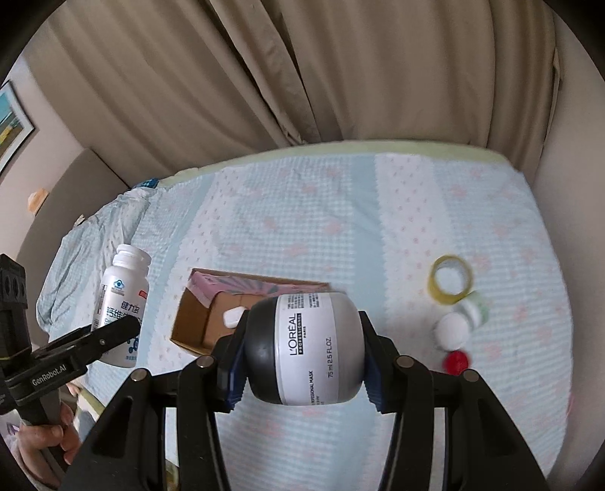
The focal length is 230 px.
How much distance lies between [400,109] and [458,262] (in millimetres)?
463

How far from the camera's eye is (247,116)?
70.7 centimetres

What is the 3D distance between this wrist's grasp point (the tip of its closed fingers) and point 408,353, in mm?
322

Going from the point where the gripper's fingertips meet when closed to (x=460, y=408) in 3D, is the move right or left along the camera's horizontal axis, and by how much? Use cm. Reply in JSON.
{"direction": "right", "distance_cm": 5.1}

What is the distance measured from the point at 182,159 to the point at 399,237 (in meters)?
0.966

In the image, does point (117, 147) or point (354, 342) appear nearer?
point (354, 342)

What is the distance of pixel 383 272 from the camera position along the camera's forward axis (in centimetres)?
44.4

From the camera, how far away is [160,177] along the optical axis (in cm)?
101.8

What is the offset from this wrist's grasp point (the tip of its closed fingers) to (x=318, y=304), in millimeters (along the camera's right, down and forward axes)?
(5, -15, -33)

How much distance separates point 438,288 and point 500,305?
156 millimetres

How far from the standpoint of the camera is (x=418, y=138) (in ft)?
1.979

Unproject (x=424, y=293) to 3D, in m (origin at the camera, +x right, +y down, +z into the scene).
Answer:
(0.228, 0.075, 0.399)

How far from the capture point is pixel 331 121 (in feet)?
2.402

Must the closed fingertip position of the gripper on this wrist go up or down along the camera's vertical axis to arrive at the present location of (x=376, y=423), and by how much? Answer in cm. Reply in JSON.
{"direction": "down", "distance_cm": 25.0}

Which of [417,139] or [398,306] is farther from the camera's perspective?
[417,139]

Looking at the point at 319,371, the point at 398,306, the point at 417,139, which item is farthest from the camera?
the point at 417,139

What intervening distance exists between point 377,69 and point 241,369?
687mm

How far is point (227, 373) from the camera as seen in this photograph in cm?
7.2

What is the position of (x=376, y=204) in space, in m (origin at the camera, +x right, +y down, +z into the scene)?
(0.170, -0.118, 0.525)

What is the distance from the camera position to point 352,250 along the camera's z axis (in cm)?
48.7

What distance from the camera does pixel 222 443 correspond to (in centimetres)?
33.6

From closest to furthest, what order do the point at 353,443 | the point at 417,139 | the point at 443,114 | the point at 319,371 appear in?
the point at 319,371
the point at 353,443
the point at 443,114
the point at 417,139

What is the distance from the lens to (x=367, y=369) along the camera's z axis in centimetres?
8.6

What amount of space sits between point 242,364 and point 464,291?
41.0 centimetres

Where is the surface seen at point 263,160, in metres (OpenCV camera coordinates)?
(-0.138, -0.319, 0.742)

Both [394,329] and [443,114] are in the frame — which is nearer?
[394,329]

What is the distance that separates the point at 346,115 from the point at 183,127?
0.627 metres
